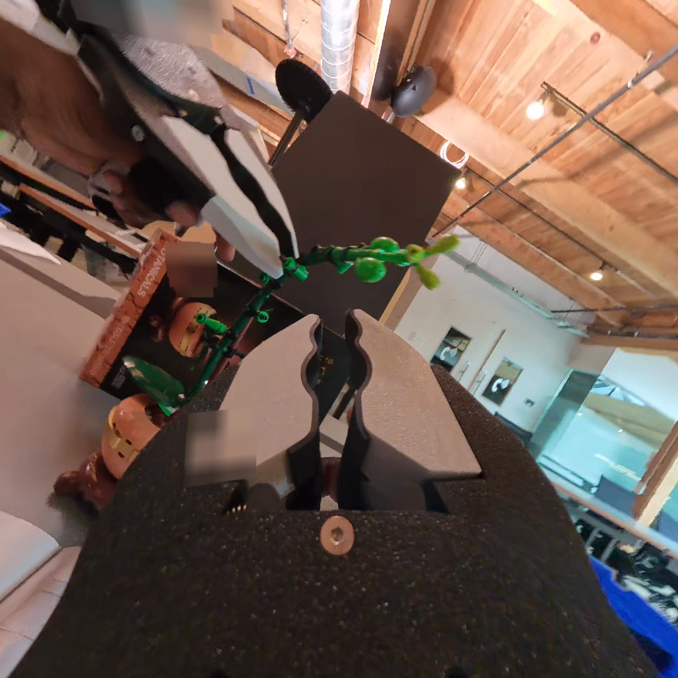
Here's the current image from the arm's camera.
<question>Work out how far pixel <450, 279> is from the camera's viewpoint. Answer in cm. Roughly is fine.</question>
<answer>Somewhere near 488 centimetres.</answer>
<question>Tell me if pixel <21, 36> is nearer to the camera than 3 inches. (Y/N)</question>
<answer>N</answer>
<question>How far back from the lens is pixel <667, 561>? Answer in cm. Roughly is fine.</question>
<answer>209 centimetres.</answer>
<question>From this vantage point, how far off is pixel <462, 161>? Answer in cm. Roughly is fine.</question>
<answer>Depth: 301 centimetres.</answer>
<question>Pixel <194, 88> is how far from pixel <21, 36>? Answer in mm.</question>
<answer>It's about 74 millimetres.</answer>
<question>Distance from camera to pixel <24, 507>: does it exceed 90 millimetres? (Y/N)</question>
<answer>Y</answer>
